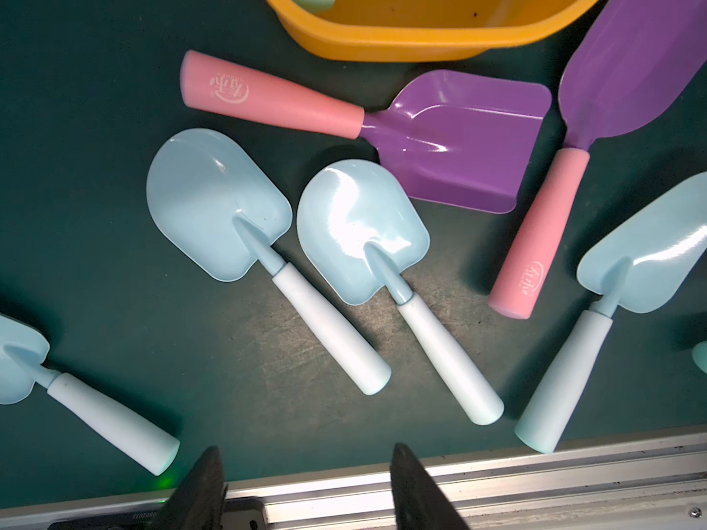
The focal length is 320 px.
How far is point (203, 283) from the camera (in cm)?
23.1
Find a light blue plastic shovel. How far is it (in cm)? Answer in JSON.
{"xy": [364, 236], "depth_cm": 21.1}
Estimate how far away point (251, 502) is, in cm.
28.7
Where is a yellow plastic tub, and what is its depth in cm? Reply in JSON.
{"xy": [411, 11], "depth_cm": 18.3}
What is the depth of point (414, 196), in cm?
20.2
